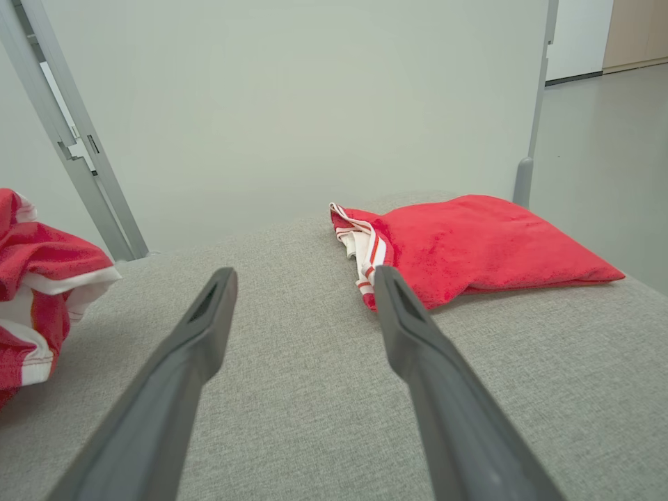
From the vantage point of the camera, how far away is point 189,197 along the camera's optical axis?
69.6 centimetres

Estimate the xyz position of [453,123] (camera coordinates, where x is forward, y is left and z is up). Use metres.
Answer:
(0.814, -0.269, 0.289)

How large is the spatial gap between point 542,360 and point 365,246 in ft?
0.516

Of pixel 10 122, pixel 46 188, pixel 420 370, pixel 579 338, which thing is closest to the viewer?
pixel 420 370

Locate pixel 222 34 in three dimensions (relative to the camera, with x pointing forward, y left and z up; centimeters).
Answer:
(58.7, 19.8, 38.7)

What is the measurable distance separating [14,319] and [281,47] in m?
0.615

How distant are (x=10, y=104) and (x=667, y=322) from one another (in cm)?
89.7

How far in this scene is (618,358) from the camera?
23.7cm

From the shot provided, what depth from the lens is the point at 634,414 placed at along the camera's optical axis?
0.205m

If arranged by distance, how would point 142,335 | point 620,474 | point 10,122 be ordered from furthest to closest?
point 10,122, point 142,335, point 620,474

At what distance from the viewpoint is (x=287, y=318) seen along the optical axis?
0.948 feet

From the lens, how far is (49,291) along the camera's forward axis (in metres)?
0.201

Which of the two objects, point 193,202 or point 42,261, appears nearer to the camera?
point 42,261

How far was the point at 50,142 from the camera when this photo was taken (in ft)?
1.864

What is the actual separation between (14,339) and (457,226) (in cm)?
35.6

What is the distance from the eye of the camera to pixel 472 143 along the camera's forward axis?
2.804 feet

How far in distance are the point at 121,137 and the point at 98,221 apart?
0.186 meters

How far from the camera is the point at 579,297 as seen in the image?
0.289m

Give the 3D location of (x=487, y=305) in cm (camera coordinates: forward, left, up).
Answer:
(28.7, -12.0, -4.3)

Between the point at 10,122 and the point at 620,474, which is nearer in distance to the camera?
the point at 620,474

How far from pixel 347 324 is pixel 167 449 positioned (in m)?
0.226

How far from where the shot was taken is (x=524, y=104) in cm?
84.8

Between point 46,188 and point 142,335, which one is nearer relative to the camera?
point 142,335
